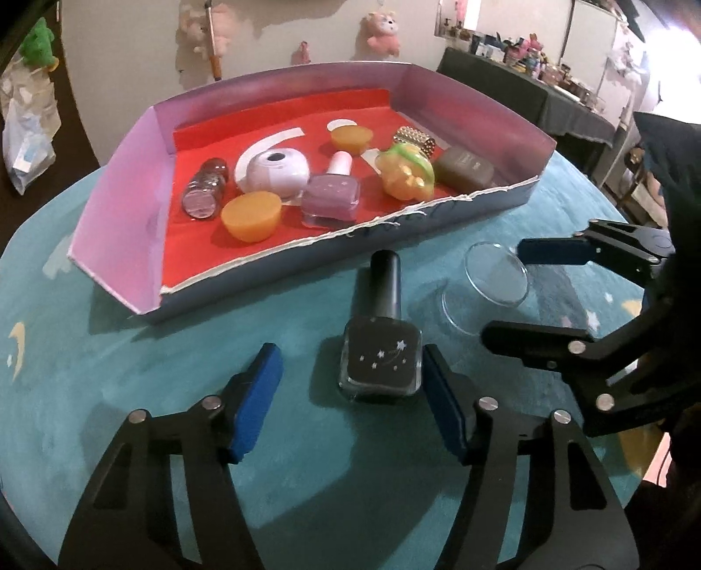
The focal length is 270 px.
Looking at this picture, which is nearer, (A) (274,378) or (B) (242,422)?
(B) (242,422)

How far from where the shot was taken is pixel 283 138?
23.6 cm

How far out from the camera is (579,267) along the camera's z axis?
163mm

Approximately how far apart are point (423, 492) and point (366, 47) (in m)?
1.43

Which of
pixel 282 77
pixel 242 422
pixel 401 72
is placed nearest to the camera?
pixel 242 422

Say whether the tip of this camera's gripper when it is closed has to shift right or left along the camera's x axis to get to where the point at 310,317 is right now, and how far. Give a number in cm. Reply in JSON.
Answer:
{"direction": "left", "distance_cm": 1.8}

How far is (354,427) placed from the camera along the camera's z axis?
0.10 meters

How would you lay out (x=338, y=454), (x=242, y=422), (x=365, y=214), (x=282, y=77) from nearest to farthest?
(x=242, y=422) → (x=338, y=454) → (x=365, y=214) → (x=282, y=77)

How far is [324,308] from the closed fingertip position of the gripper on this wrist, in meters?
0.02

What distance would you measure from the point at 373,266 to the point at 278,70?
23.9 centimetres

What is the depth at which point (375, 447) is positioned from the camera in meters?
0.10

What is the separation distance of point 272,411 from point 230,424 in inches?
1.76

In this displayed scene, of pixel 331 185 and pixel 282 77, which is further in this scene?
pixel 282 77

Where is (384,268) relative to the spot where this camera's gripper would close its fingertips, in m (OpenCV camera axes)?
(0.018, -0.040, 0.004)

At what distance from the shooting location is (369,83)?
0.26m

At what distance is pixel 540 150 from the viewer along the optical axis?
0.16 metres

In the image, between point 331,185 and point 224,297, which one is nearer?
point 224,297

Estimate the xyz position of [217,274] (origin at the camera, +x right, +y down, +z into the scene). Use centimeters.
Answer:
(-5.2, -0.2, 9.9)

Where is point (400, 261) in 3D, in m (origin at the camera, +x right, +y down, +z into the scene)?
(0.028, -0.010, 0.143)

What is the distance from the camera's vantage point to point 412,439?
0.331 ft

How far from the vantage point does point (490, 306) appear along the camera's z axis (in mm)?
141

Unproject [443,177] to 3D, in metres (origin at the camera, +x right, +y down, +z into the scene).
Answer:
(0.075, -0.081, 0.195)

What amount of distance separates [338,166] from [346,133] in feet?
0.20

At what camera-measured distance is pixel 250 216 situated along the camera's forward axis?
5.63 inches

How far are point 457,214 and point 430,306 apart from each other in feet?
0.20

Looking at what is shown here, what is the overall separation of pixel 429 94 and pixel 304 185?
218 millimetres

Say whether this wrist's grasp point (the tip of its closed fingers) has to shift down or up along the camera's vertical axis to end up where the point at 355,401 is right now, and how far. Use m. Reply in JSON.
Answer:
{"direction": "down", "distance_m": 0.019}
